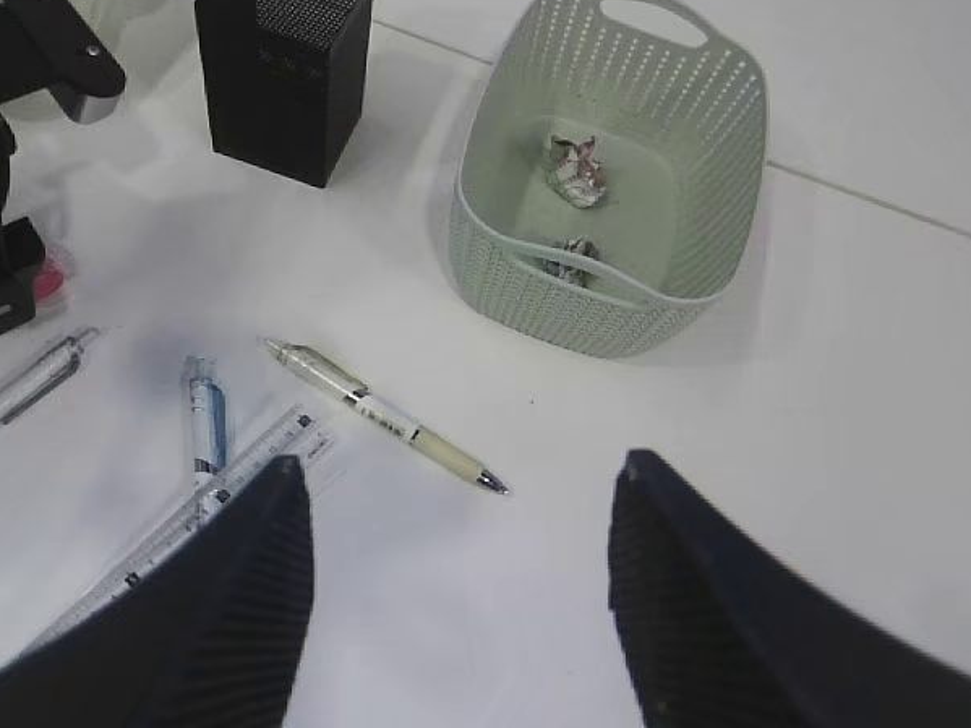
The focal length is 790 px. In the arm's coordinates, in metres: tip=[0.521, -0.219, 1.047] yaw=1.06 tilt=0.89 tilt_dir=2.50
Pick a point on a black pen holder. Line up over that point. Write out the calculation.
Black pen holder: pixel (281, 13)
Where the gripper would land: (353, 623)
Error right in the image ≈ -0.059 m
Error up in the image ≈ 0.333 m
Image right, in the arm's axes = (cos(yaw), sin(yaw)) = (cos(1.06), sin(1.06)) = (0.489, 0.872)
Image up, in the arm's axes = (-sin(yaw), cos(yaw)) = (-0.872, 0.489)
Move = error right × image right + error up × image up = -0.059 × (0.489, 0.872) + 0.333 × (-0.872, 0.489) = (-0.319, 0.111) m
Target = tip + move = (0.521, -0.219) + (-0.319, 0.111) = (0.202, -0.108) m
Distance to move = √((-0.319)² + 0.111²) = 0.338 m
Already lined up (within 0.02 m)? 0.338 ≥ 0.02, so no
